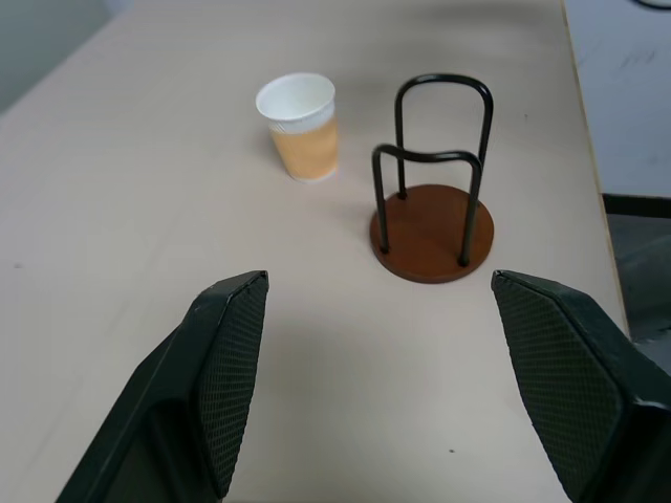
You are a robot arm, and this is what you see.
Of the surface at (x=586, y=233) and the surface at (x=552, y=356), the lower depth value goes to the surface at (x=552, y=356).
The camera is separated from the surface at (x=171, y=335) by 73 millimetres.
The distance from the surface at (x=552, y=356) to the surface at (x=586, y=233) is 314 millimetres.
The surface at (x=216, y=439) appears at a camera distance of 67 millimetres.
